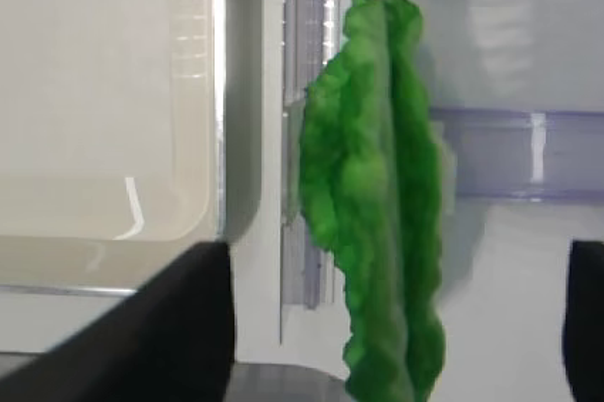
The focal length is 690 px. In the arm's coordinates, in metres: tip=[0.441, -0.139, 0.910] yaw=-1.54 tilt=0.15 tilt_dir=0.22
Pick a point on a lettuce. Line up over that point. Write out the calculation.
Lettuce: pixel (375, 252)
Spot straight below the gripper: (398, 275)
Error right in the image ≈ -0.004 m
Error up in the image ≈ 0.004 m
Image right, in the arm's axes = (cos(yaw), sin(yaw)) = (cos(-1.54), sin(-1.54)) = (0.031, -1.000)
Image up, in the arm's axes = (-sin(yaw), cos(yaw)) = (1.000, 0.031)
Move = error right * image right + error up * image up = -0.004 * (0.031, -1.000) + 0.004 * (1.000, 0.031) = (0.004, 0.004) m
Target = tip + move = (0.441, -0.139) + (0.004, 0.004) = (0.445, -0.135) m
Length of the move = sqrt(0.004^2 + 0.004^2) = 0.006 m
Lined up before moving (within 0.02 m)? 0.006 < 0.02, so yes
